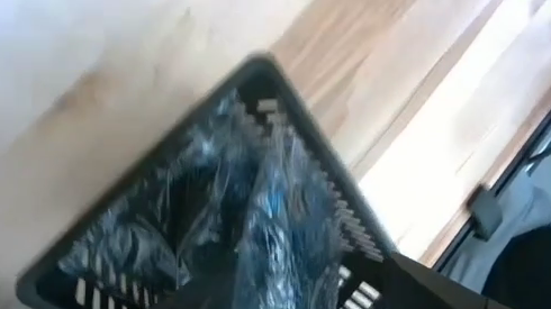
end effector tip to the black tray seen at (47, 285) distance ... 3.4 inches
